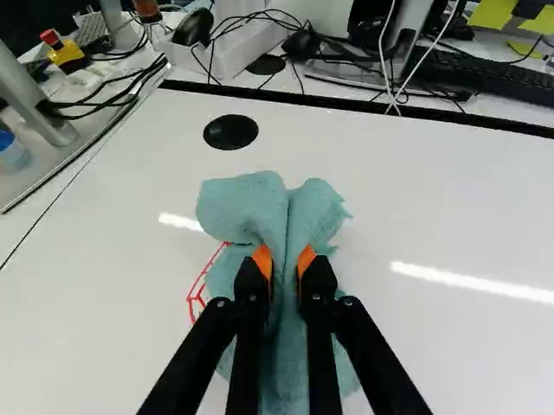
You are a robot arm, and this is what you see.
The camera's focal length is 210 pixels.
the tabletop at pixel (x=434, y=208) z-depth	258 mm
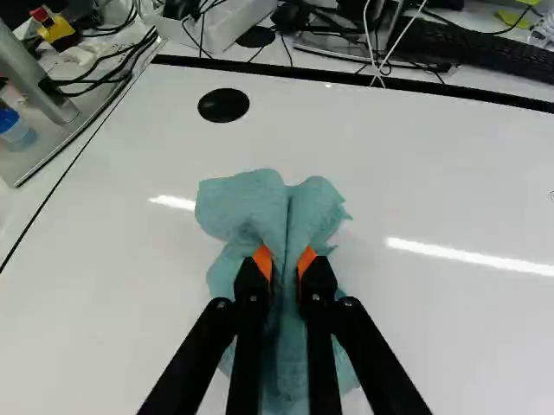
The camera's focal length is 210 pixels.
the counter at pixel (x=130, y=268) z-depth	218 mm
